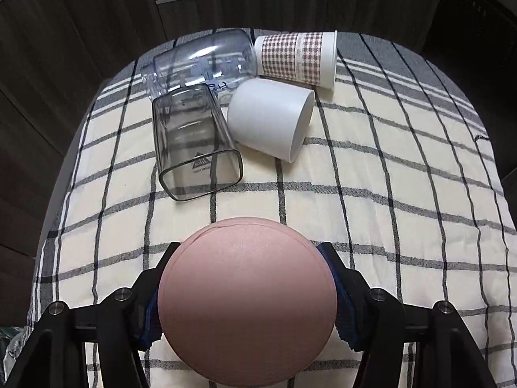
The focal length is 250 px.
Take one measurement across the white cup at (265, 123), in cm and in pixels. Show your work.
Real size: about 6.2 cm
Opposite edges: (256, 150), (280, 82)
Size in pixels = sqrt((280 - 256)^2 + (150 - 82)^2) = 72 px
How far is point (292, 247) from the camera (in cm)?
7.8
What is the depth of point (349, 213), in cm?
20.9
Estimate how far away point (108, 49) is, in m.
0.820
